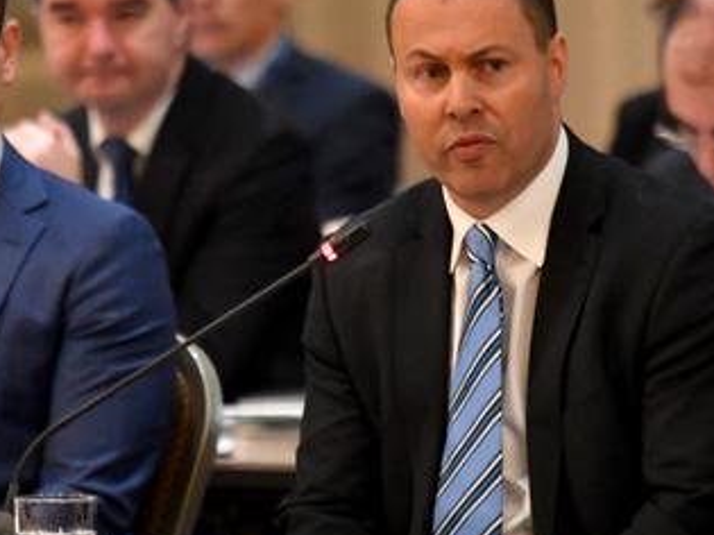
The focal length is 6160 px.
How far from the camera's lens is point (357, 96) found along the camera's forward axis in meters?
15.5

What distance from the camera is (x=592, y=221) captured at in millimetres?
7823

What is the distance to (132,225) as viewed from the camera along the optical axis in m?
8.78

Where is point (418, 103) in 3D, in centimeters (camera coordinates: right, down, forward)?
(8, -21, 783)

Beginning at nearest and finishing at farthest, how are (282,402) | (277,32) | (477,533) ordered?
1. (477,533)
2. (282,402)
3. (277,32)

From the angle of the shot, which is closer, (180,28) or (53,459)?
(53,459)

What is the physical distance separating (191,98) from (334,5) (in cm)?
625

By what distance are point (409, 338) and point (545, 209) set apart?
240 millimetres

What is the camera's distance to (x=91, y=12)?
11.9 meters

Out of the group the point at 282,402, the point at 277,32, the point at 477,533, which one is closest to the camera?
the point at 477,533

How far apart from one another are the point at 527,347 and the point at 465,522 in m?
0.25

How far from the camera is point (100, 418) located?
8.40 metres

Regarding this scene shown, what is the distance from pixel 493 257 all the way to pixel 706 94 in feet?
10.1

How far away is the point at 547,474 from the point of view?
7.65 metres

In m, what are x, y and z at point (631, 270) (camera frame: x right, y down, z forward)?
(0.34, 0.00, 7.72)

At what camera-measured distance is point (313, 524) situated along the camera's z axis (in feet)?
25.8

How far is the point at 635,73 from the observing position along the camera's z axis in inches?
687

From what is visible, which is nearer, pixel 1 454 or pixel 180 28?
pixel 1 454

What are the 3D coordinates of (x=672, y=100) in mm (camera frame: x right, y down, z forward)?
(564, -298, 11014)

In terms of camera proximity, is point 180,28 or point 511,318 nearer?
point 511,318

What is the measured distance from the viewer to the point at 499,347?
7779mm

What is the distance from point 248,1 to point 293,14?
2697mm

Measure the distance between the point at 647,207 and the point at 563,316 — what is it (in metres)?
0.21
